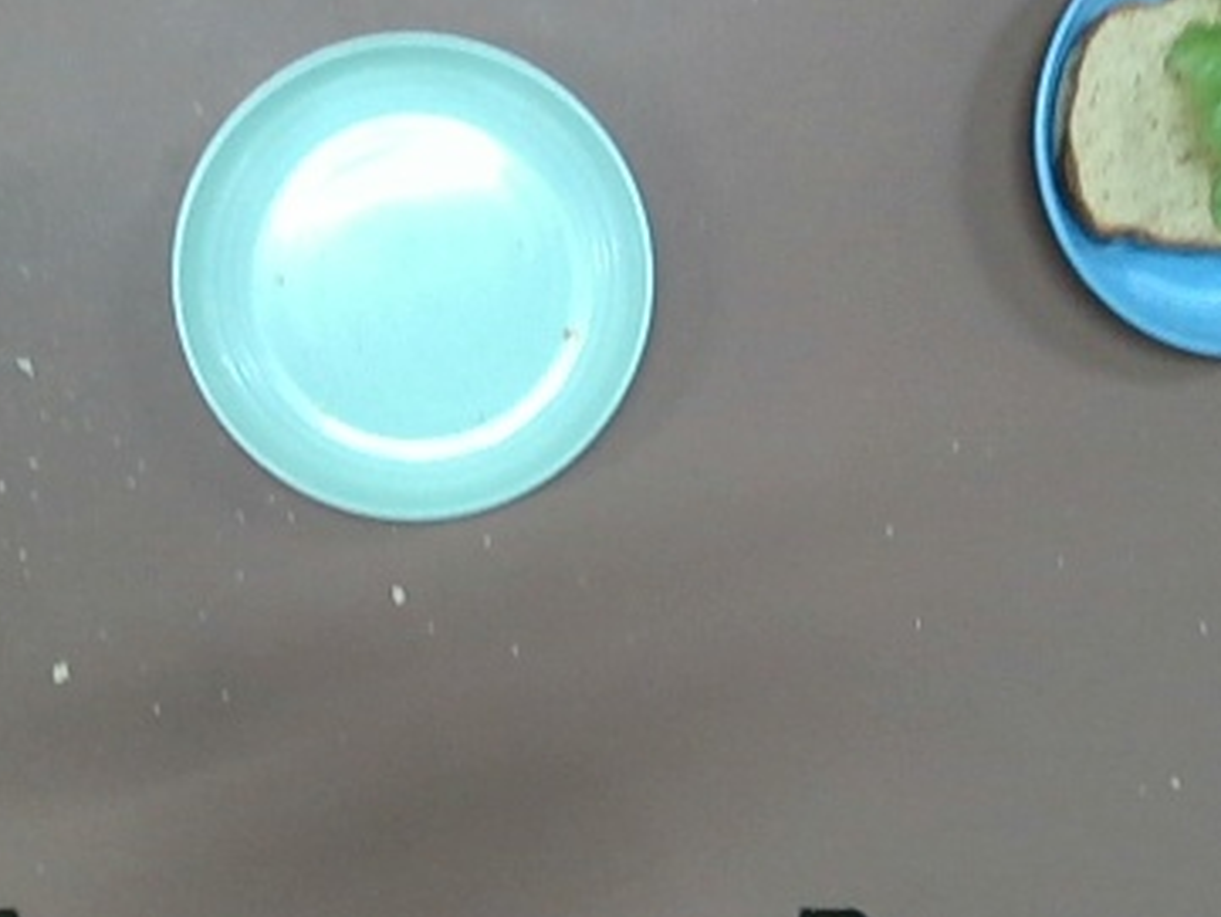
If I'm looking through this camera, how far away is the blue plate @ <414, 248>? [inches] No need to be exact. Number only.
22
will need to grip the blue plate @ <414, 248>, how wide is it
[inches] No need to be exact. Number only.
8
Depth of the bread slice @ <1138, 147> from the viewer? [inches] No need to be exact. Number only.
22
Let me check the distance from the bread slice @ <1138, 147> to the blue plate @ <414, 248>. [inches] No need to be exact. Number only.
12
